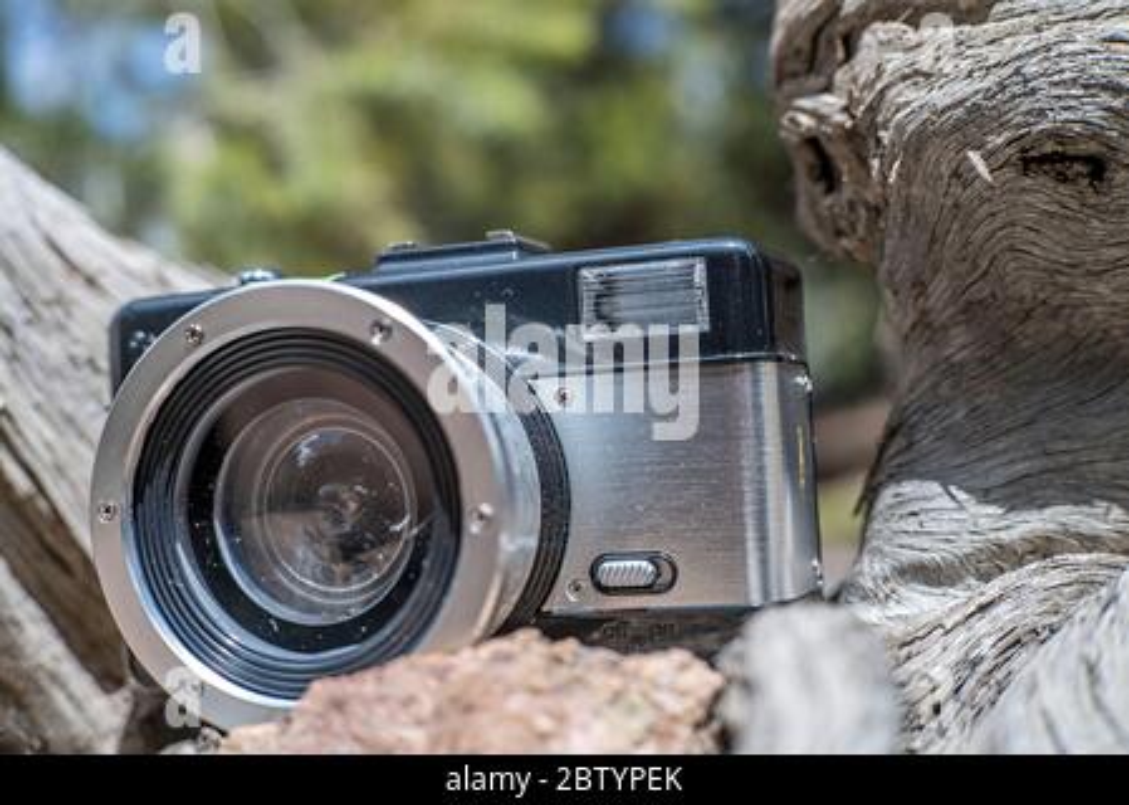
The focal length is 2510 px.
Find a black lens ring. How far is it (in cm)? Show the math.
Location: (172, 516)
Opposite edges: (252, 335), (302, 690)
Apparent size = √((302 - 252)² + (690 - 335)²) = 359 px
Actual size ≈ 5.1 cm
Depth = focal length · actual size / apparent size = 2510 · 5.1 / 359 = 35.7 cm
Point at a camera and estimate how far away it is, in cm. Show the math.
Location: (453, 459)
Opposite edges: (91, 519), (805, 403)
Apparent size = √((805 - 91)² + (519 - 403)²) = 723 px
Actual size ≈ 10.4 cm
Depth = focal length · actual size / apparent size = 2510 · 10.4 / 723 = 36.1 cm
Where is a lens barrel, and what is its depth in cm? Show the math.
Location: (308, 499)
Opposite edges: (96, 559), (529, 433)
Apparent size = √((529 - 96)² + (559 - 433)²) = 451 px
Actual size ≈ 6.4 cm
Depth = focal length · actual size / apparent size = 2510 · 6.4 / 451 = 35.6 cm
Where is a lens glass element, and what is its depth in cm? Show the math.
Location: (315, 511)
Opposite edges: (310, 398), (320, 622)
Apparent size = √((320 - 310)² + (622 - 398)²) = 224 px
Actual size ≈ 3.2 cm
Depth = focal length · actual size / apparent size = 2510 · 3.2 / 224 = 35.9 cm
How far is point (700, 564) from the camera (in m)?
0.363
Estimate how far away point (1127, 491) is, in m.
0.387
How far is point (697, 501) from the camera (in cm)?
36.4
